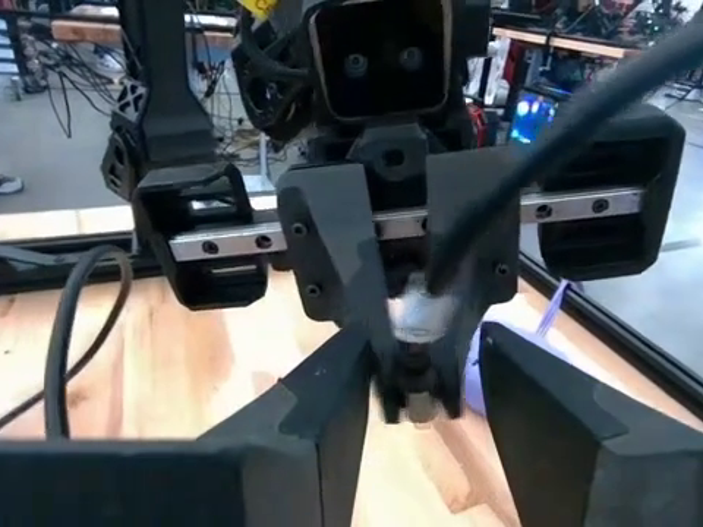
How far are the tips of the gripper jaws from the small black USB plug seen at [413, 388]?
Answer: 1.1cm
